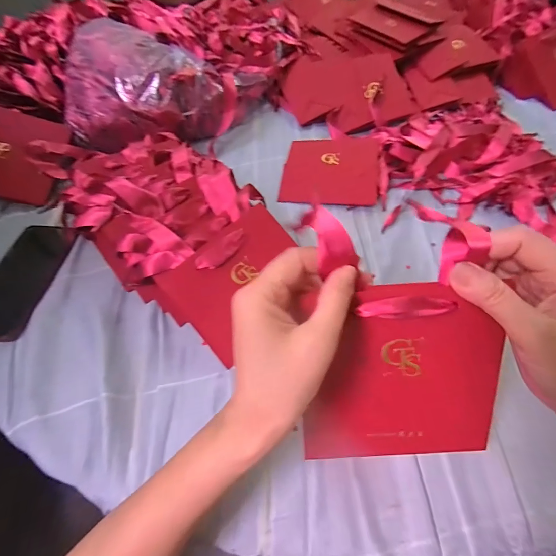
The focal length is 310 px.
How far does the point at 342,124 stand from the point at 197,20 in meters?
0.334

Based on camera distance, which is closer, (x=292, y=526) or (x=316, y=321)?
(x=316, y=321)

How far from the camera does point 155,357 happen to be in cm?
33.4

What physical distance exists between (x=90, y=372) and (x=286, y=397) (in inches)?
9.69

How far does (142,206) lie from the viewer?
1.125ft

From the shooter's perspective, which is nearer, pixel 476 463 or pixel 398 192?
pixel 476 463

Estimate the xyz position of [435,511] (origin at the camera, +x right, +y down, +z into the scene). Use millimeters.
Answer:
(126, 187, 251)

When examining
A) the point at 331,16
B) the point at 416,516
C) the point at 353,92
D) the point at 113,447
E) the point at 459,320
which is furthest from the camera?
the point at 331,16

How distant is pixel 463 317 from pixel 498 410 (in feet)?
0.485

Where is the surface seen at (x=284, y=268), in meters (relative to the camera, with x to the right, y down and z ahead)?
(0.004, -0.006, 0.186)

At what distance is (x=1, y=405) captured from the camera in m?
0.311

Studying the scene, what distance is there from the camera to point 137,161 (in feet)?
1.349

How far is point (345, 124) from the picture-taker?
0.535 metres

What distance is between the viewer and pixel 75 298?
14.78 inches

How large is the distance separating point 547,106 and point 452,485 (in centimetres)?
63.7

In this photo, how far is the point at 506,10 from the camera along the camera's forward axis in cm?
62.0

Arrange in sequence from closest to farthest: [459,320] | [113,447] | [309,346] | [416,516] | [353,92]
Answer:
[309,346] < [459,320] < [416,516] < [113,447] < [353,92]

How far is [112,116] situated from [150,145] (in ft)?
0.386

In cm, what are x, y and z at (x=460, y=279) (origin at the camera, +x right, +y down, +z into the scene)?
(11.2, 0.1, 19.3)

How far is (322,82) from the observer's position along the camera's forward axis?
569 millimetres

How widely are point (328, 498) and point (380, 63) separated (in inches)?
25.41

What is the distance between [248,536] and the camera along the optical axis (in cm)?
24.9

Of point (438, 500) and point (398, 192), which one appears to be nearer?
point (438, 500)
